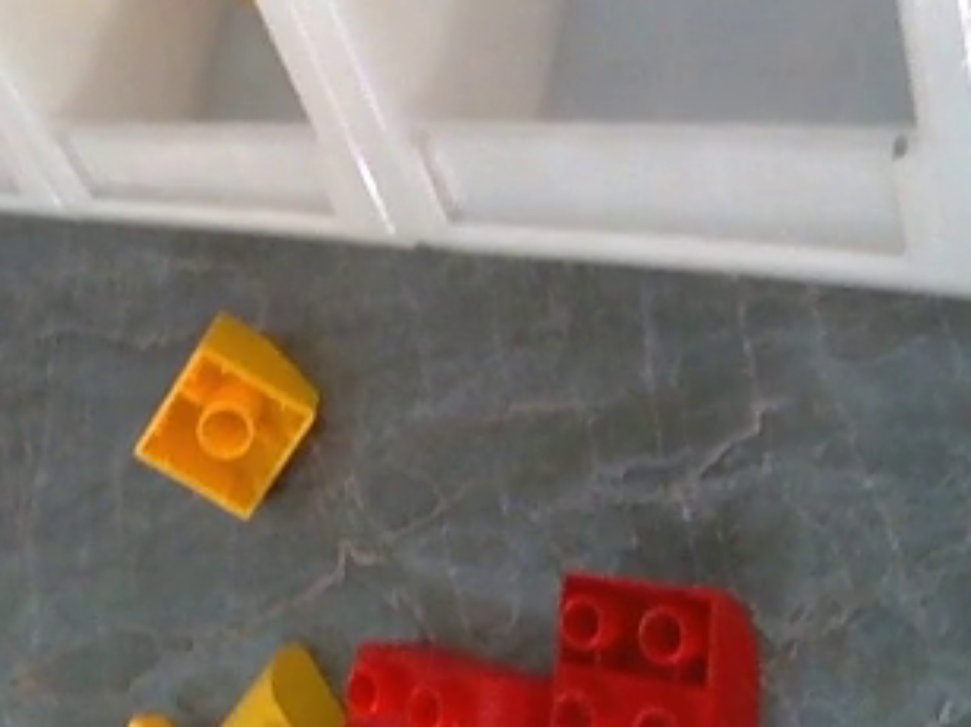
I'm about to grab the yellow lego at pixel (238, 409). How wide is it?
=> 0.032 m
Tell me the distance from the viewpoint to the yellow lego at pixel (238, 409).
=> 0.291 m
